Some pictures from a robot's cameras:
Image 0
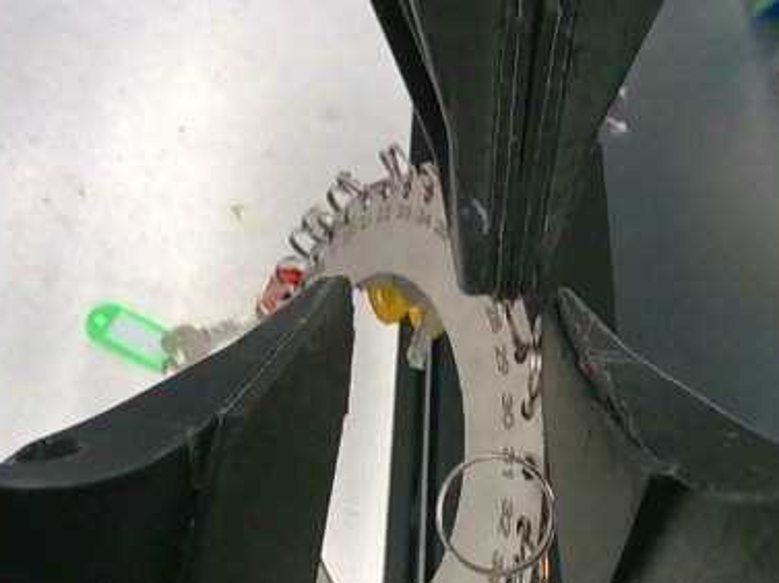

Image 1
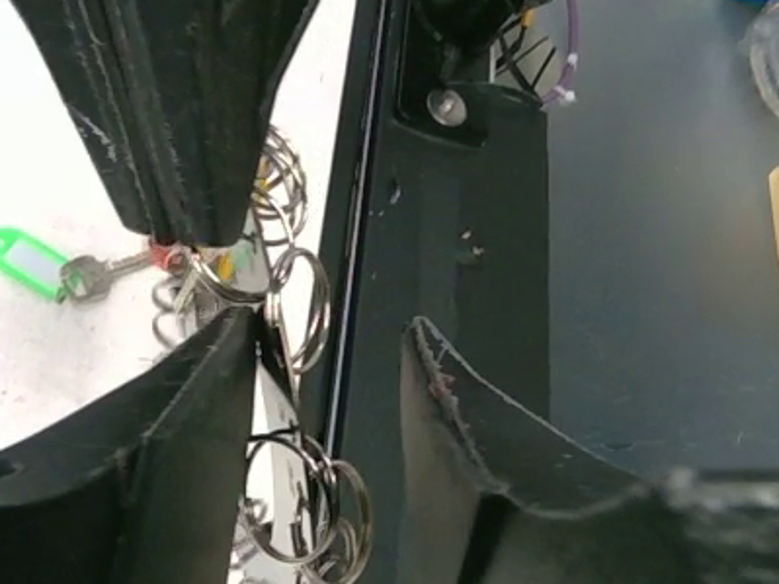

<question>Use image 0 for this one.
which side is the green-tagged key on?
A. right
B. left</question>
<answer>B.</answer>
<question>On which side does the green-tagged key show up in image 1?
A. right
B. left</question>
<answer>B.</answer>
